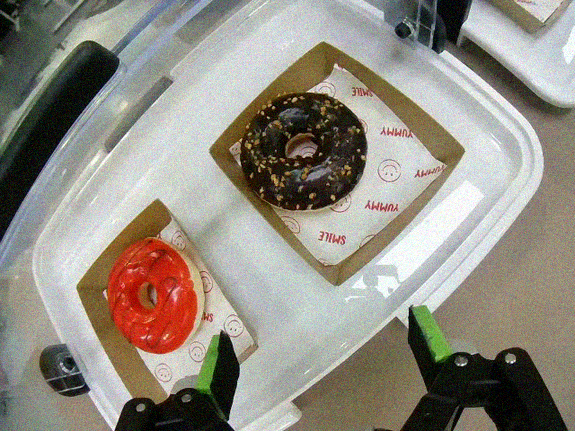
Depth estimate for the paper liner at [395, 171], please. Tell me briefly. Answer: I'd estimate 23.7 cm.
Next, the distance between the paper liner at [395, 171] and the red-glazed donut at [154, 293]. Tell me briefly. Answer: It's about 21.9 cm.
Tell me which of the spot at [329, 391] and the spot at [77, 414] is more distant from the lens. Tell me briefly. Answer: It's the spot at [77, 414].
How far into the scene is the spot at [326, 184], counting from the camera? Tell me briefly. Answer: 21.8 cm from the camera.
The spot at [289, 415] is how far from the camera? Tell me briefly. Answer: About 22.0 cm.
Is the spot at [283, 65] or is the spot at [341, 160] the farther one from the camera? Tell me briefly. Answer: The spot at [283, 65] is deeper.
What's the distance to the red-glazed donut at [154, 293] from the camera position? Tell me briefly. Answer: Maybe 25.5 cm.
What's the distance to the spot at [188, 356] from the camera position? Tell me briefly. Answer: Maybe 24.1 cm.
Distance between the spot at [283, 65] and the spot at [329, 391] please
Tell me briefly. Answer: Around 27.9 cm.
